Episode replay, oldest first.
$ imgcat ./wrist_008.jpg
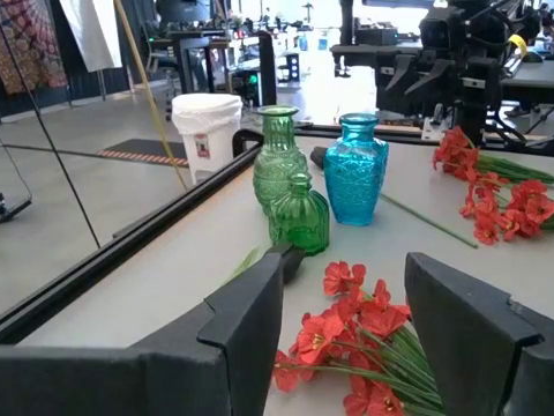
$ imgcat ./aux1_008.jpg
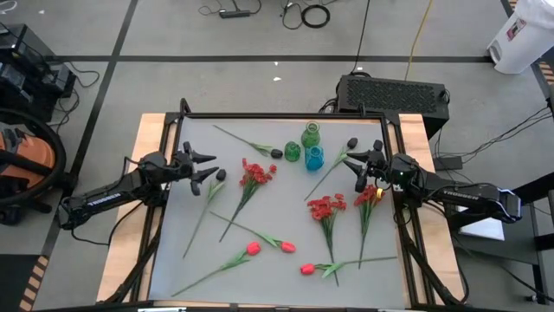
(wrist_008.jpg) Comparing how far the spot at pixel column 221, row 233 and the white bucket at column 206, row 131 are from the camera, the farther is the white bucket at column 206, row 131.
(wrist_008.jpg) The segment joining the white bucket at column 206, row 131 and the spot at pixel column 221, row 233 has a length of 1.78 metres.
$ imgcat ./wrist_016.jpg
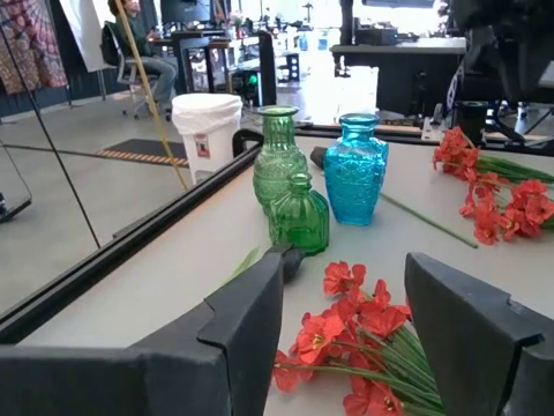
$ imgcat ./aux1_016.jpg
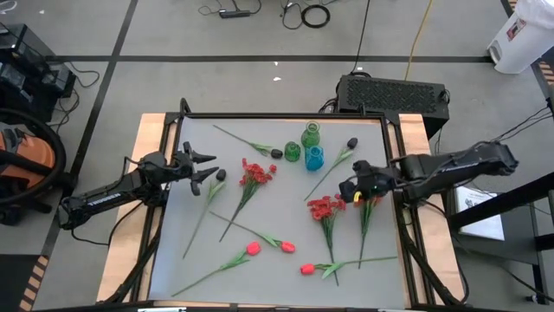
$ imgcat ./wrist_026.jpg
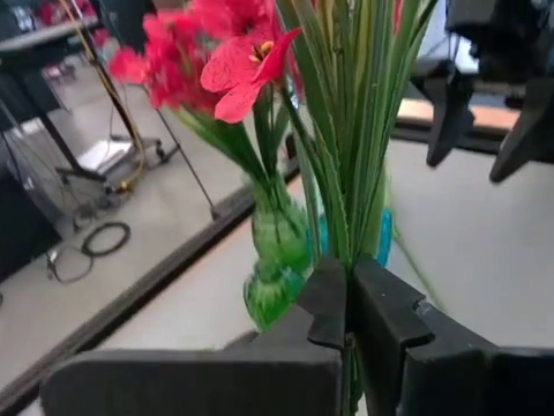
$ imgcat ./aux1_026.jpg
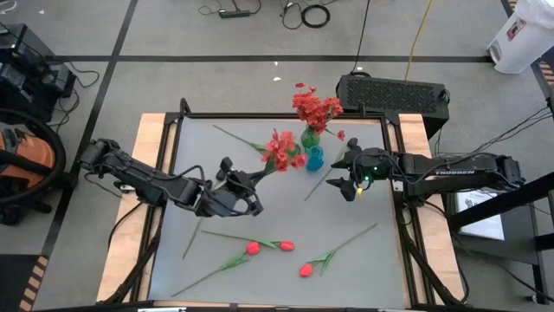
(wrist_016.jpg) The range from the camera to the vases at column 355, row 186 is 0.43 metres.
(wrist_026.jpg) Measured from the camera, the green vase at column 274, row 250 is 0.42 metres away.
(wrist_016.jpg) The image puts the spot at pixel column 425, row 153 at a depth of 0.67 metres.
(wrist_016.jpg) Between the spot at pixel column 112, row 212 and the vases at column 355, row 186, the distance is 2.37 metres.
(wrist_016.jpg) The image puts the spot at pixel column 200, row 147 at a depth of 2.22 metres.
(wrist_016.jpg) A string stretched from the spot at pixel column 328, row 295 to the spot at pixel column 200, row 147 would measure 1.98 metres.
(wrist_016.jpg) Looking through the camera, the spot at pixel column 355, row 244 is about 0.42 metres away.
